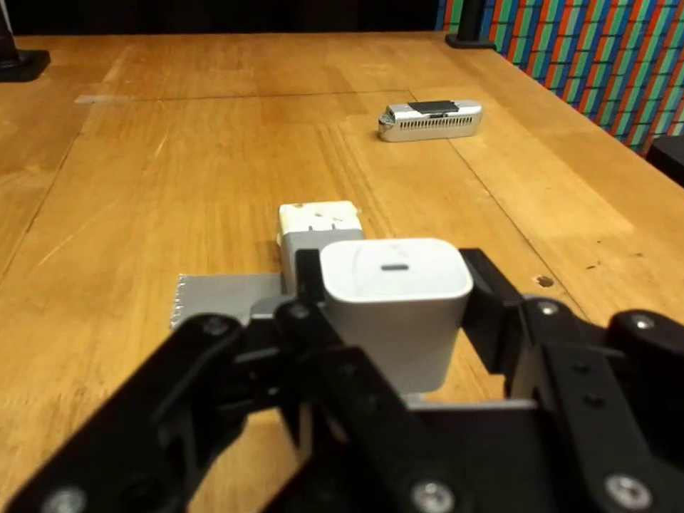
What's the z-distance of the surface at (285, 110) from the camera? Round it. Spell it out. forty-nine centimetres
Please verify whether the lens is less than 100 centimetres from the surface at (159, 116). yes
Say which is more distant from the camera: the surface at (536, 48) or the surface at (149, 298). the surface at (536, 48)
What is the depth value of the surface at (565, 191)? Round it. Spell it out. thirty-nine centimetres
